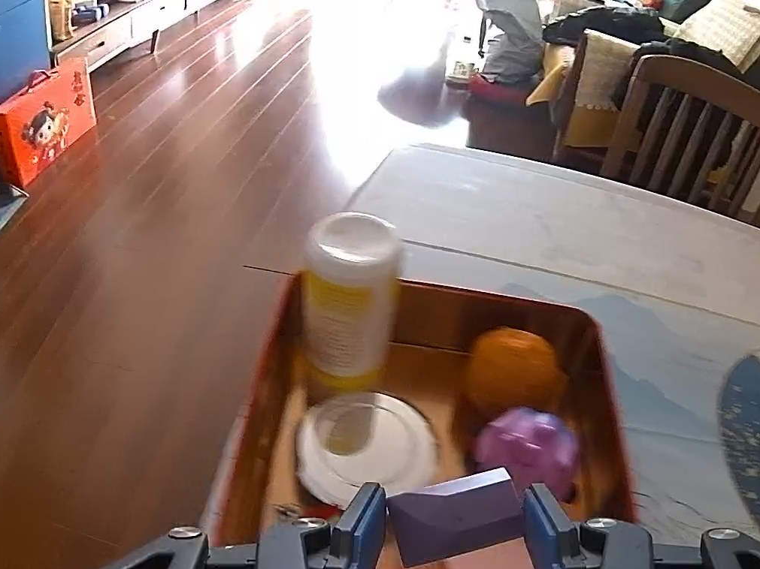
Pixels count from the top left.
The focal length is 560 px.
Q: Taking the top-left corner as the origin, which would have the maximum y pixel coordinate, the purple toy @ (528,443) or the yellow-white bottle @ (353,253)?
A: the purple toy
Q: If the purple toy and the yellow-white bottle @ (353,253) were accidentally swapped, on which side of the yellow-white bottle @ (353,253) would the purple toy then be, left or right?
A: left
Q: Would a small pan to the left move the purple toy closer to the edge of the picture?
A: yes
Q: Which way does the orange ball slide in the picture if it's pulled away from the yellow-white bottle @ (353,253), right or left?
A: right
